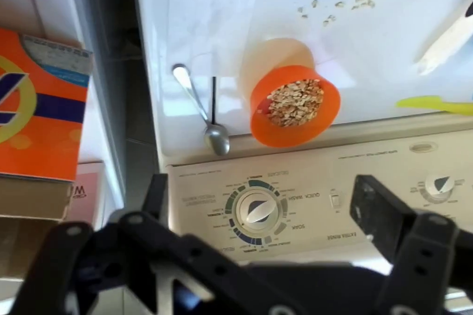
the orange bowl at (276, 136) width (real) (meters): 0.115
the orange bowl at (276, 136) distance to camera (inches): 19.3
